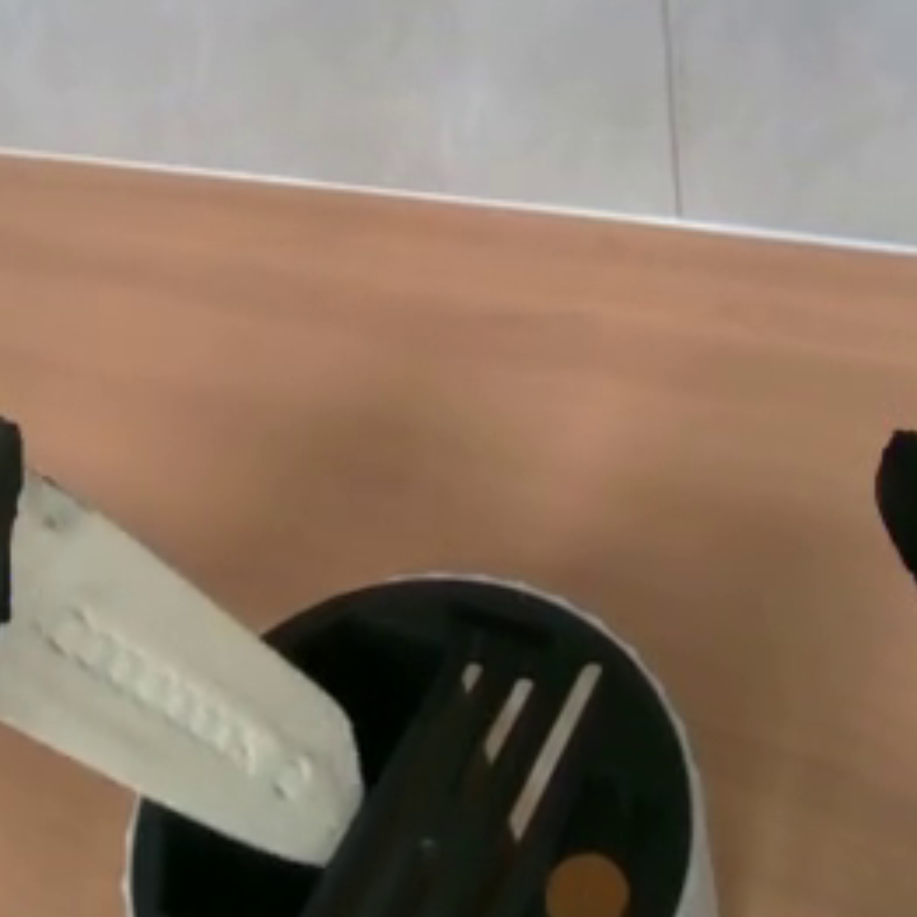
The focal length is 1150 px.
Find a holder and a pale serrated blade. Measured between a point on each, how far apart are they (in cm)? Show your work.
Holder: pixel (673, 908), depth ≈ 26.5 cm
Pale serrated blade: pixel (162, 694), depth ≈ 26.1 cm
Gap in the image plane ≈ 12.9 cm
Depth gap = 26.5 - 26.1 = 0.4 cm
Straight-line distance = √(gap in the image plane² + depth gap²) = √(12.9² + 0.4²) = 12.9 cm
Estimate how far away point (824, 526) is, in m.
0.583
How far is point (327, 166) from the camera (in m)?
0.877
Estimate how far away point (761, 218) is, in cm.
72.0
